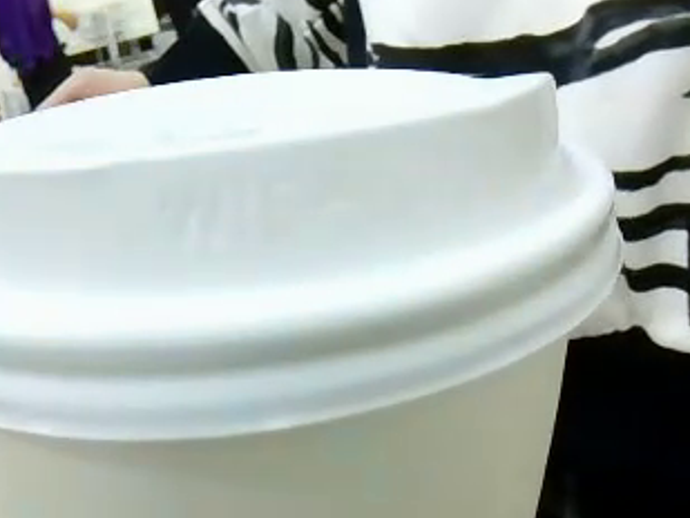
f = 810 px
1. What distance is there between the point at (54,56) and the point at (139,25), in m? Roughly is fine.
0.9 metres
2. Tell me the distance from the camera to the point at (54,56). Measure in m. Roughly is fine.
4.0 metres
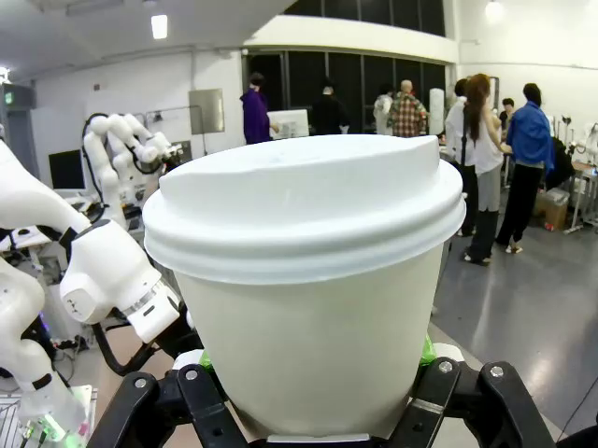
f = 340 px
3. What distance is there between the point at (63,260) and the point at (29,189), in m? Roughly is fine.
2.0 metres
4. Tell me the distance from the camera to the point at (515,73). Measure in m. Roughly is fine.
5.2 metres
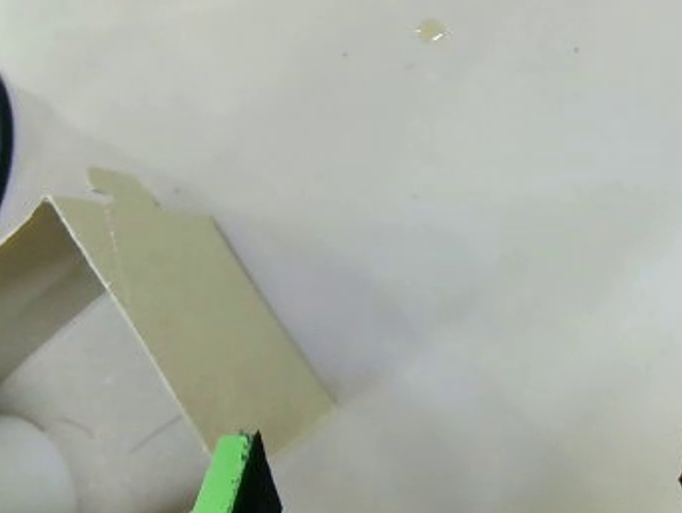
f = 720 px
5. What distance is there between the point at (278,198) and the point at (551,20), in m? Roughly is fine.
0.1 metres
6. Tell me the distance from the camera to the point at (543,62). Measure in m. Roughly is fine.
0.2 metres
